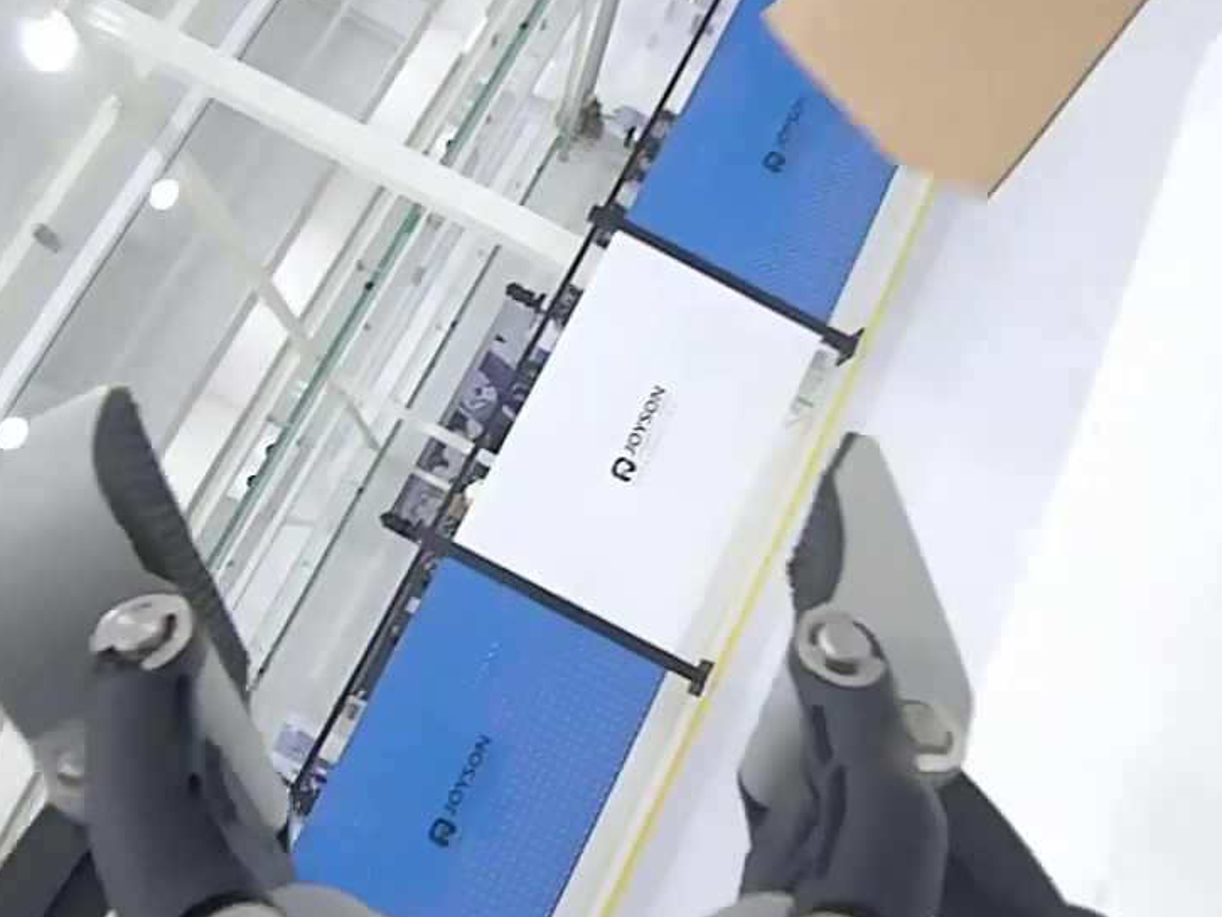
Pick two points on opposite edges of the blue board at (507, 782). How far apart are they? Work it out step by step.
Actual size ≈ 86.0 cm
Opposite edges: (366, 712), (592, 825)
Size in the image = sqrt((592 - 366)^2 + (825 - 712)^2) = 253 px
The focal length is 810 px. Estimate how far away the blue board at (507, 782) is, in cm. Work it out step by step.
Distance from the camera = focal length * actual size / size in the image = 810 * 86.0 / 253 = 275.3 cm
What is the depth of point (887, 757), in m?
0.080
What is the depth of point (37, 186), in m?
4.054
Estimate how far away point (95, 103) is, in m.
4.084
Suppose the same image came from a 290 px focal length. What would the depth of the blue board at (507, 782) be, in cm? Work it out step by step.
Distance from the camera = focal length * actual size / size in the image = 290 * 86.0 / 253 = 98.6 cm
